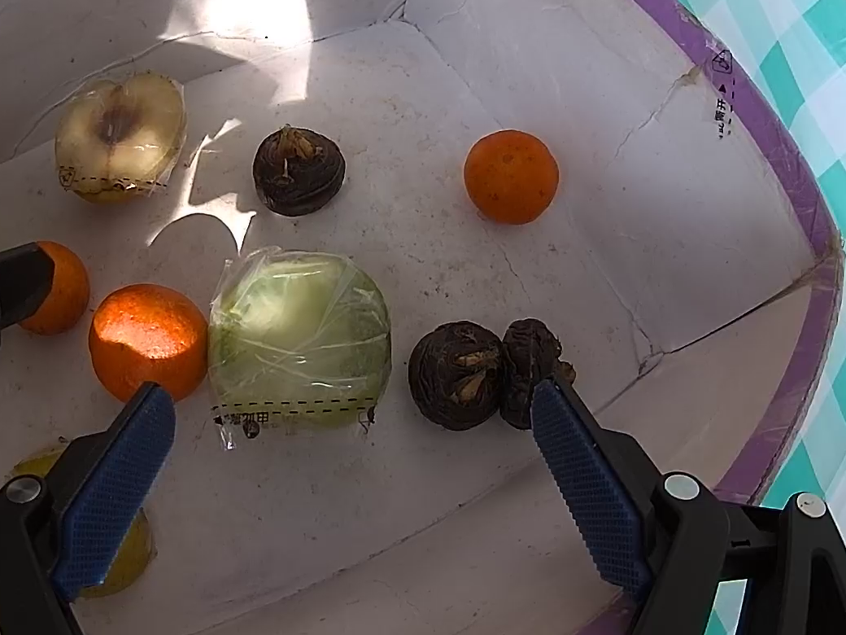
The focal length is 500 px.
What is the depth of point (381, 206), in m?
0.228
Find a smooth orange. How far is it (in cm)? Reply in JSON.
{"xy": [512, 174], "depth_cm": 20.1}
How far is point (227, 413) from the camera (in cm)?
15.0
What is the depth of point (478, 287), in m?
0.214
